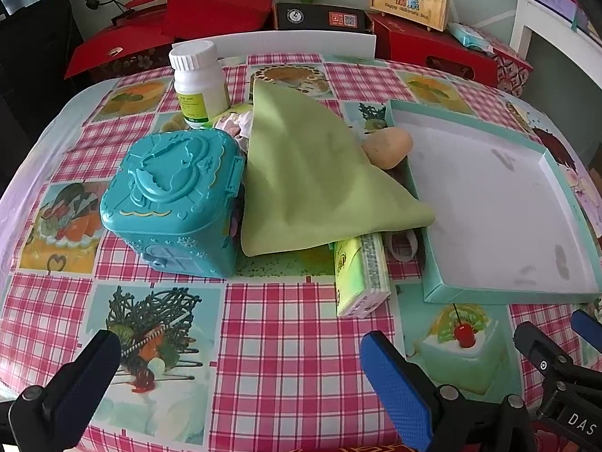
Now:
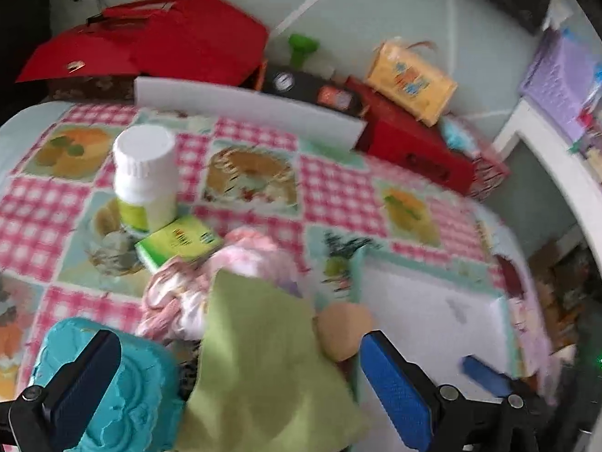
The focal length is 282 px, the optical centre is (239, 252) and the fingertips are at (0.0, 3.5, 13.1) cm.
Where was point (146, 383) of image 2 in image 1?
[211, 143]
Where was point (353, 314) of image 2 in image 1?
[390, 131]
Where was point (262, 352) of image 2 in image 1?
[304, 125]
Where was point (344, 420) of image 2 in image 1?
[405, 199]
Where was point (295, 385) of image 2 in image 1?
[345, 163]
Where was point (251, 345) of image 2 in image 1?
[292, 117]
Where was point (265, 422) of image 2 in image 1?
[325, 187]
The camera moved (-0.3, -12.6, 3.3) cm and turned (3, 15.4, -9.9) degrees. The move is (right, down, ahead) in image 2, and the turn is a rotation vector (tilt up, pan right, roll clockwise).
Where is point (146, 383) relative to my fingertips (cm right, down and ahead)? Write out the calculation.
Match in image 1: (211, 143)
Lens distortion: too large to triangulate
Depth ≈ 12.2 cm
Right of the camera ≈ -4.5 cm
Down from the camera ≈ 6.4 cm
From the fingertips = (right, down, depth) - fingertips = (-4.5, 6.4, 12.2) - (0.0, 3.5, 13.1) = (-4.5, 2.9, -0.9) cm
If I closed now, would that point be between the fingertips? no
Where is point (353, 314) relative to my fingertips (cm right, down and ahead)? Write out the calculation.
Match in image 1: (390, 131)
Lens distortion: too large to triangulate
Depth ≈ 21.3 cm
Right of the camera ≈ 9.4 cm
Down from the camera ≈ 5.0 cm
From the fingertips = (right, down, depth) - fingertips = (9.4, 5.0, 21.3) - (0.0, 3.5, 13.1) = (9.4, 1.5, 8.2) cm
If I closed now, would that point be between the fingertips? no
